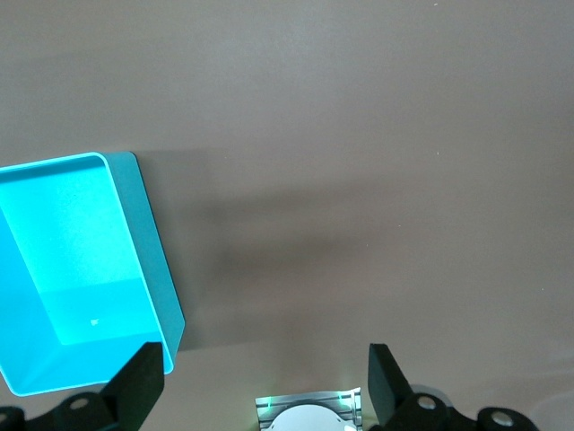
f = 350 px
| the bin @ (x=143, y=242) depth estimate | 46.1 cm |
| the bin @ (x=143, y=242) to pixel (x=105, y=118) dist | 18.8 cm |
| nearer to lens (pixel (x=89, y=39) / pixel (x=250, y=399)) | Pixel (x=89, y=39) |
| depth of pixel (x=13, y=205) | 51.8 cm |
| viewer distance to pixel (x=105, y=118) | 48.6 cm |
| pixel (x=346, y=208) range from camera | 53.3 cm |
